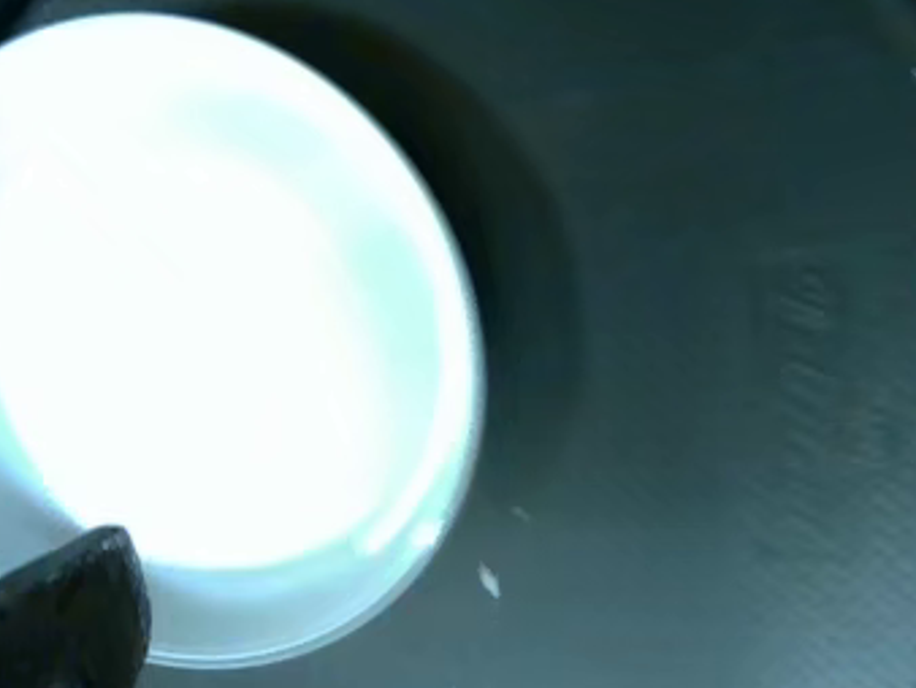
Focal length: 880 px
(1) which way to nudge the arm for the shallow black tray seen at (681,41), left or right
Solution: Right, judging by the image.
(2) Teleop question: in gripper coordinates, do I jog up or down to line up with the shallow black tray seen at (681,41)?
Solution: Move the gripper up.
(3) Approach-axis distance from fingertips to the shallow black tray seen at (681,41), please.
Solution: Around 161 mm to go.
